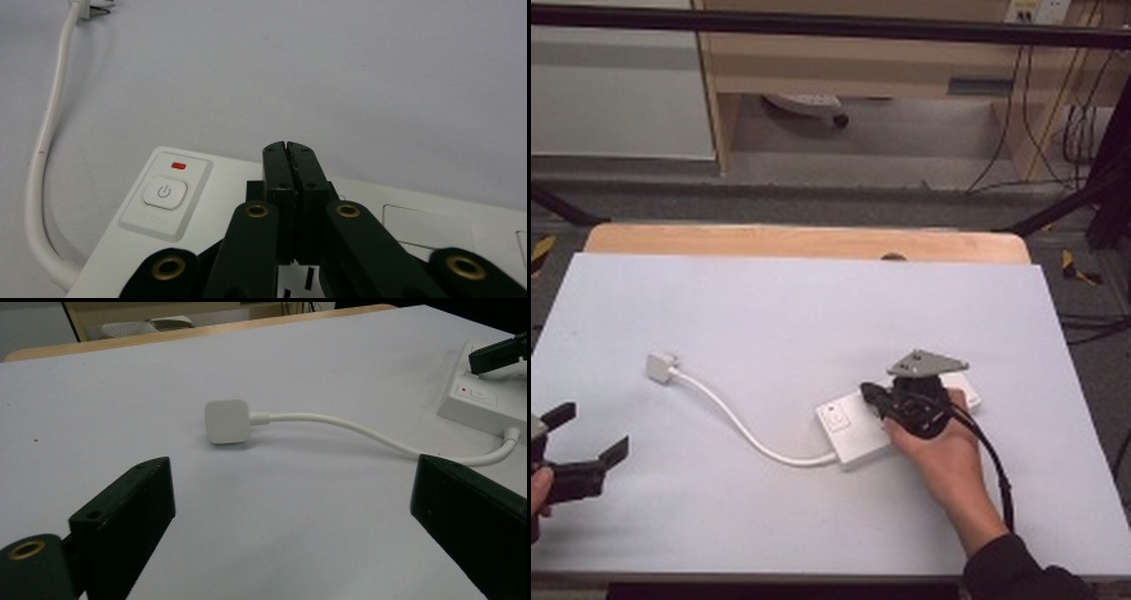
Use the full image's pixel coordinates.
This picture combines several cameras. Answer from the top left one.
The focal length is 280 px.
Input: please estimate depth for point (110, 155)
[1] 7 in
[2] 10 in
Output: 1
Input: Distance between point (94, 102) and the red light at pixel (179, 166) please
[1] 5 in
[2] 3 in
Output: 1
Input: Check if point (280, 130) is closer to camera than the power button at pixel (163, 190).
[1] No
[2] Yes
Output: 1
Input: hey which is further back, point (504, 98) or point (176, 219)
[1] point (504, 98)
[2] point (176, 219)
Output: 1
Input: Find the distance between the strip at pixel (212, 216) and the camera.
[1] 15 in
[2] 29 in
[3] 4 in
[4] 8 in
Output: 3
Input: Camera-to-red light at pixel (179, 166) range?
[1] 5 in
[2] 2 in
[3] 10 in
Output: 1
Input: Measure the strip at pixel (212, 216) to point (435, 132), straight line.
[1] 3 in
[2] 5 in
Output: 2
